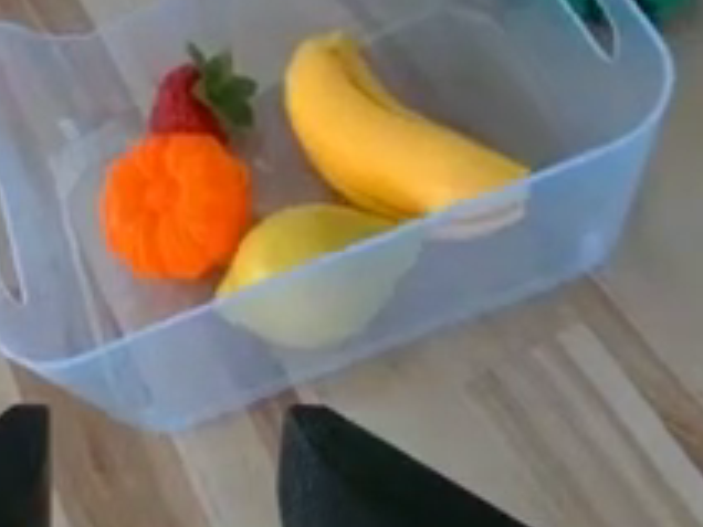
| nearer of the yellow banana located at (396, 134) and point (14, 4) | The yellow banana located at (396, 134) |
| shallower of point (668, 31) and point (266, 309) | Point (266, 309) |
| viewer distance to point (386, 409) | 347 mm |
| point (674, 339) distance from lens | 345 mm |
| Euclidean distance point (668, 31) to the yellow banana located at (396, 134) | 108 mm |
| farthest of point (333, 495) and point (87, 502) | Point (87, 502) |
